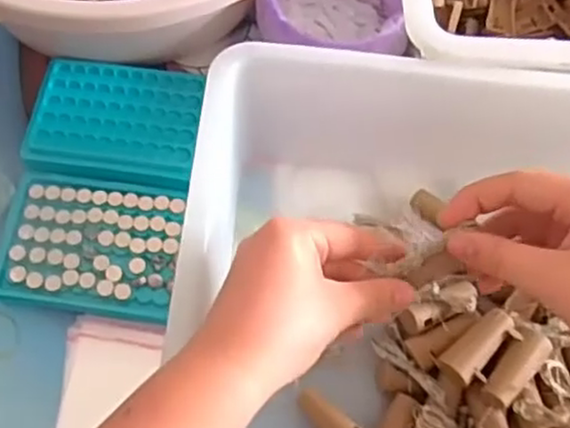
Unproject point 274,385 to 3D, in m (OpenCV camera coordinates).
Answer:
(-0.006, 0.077, 0.328)

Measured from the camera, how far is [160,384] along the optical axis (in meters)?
0.31

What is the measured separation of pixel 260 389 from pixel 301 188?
0.788ft

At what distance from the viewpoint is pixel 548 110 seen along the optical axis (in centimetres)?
52.9

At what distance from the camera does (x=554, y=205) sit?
357 mm

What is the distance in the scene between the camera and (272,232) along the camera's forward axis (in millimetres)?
360

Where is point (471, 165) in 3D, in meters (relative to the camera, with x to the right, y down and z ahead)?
(0.141, -0.039, 0.553)

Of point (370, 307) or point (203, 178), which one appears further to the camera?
point (203, 178)

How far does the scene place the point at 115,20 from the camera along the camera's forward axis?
0.47 m

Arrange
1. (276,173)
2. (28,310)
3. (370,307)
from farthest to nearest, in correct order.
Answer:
(276,173) → (28,310) → (370,307)

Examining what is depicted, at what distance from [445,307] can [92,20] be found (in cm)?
30.6

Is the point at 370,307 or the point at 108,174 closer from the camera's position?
the point at 370,307

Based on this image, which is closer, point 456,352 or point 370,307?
point 370,307

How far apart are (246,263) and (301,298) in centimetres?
3.3

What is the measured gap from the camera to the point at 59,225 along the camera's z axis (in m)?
0.48

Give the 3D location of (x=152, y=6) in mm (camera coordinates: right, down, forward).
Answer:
(-92, -144, 465)

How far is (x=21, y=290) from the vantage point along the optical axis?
46.7 cm

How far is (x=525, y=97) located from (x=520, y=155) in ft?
0.15

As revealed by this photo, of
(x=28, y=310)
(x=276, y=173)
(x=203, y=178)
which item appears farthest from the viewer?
(x=276, y=173)

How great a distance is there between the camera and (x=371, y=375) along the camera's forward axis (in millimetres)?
478

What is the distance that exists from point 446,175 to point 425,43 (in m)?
0.13

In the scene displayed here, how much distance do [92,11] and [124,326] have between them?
22.0 cm

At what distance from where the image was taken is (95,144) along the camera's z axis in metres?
0.49
